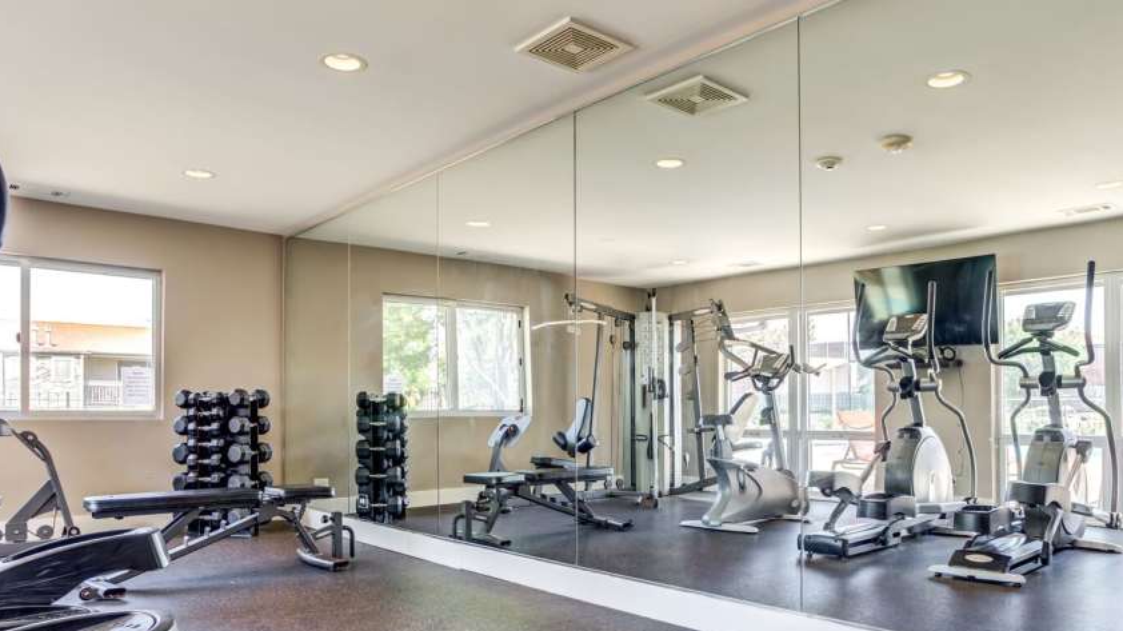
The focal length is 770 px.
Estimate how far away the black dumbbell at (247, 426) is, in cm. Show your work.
Endpoints: (227, 425), (271, 425)
Actual size ≈ 36.2 cm
Size in the image = 271 - 227 = 44 px
Depth = focal length * actual size / size in the image = 770 * 36.2 / 44 = 633.5 cm
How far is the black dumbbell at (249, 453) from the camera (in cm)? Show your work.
Endpoints: (225, 453), (273, 453)
Actual size ≈ 39.3 cm
Size in the image = 273 - 225 = 48 px
Depth = focal length * actual size / size in the image = 770 * 39.3 / 48 = 630.4 cm
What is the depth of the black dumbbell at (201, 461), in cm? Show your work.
Endpoints: (185, 461), (222, 459)
Actual size ≈ 29.6 cm
Size in the image = sqrt((222 - 185)^2 + (461 - 459)^2) = 37 px
Depth = focal length * actual size / size in the image = 770 * 29.6 / 37 = 616.0 cm
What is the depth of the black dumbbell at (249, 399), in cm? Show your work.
Endpoints: (229, 398), (270, 398)
Actual size ≈ 34.9 cm
Size in the image = 270 - 229 = 41 px
Depth = focal length * actual size / size in the image = 770 * 34.9 / 41 = 655.4 cm
